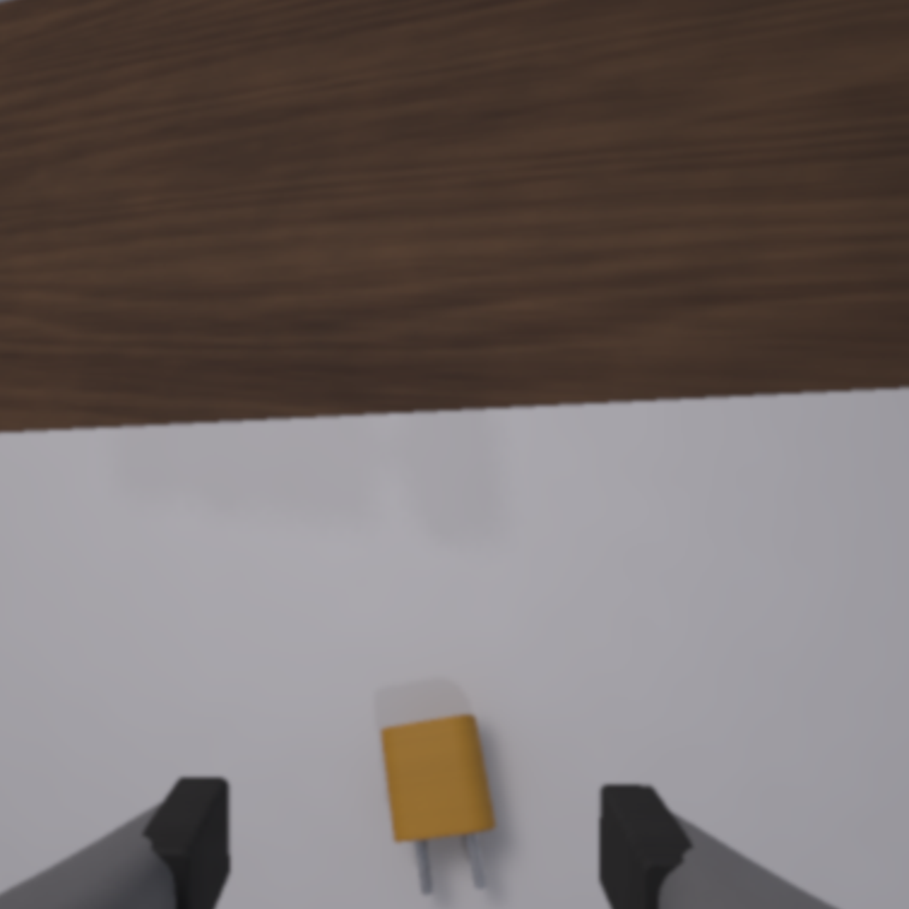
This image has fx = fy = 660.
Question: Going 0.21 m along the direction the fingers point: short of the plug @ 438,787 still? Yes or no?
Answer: no

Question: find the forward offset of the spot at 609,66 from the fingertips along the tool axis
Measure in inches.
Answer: roughly 10.3 in

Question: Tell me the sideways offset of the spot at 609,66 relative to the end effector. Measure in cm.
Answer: 11.1 cm right

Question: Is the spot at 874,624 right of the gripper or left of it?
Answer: right

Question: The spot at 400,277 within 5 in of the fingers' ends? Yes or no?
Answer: no

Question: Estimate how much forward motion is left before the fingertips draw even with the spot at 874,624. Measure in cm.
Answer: roughly 11.1 cm

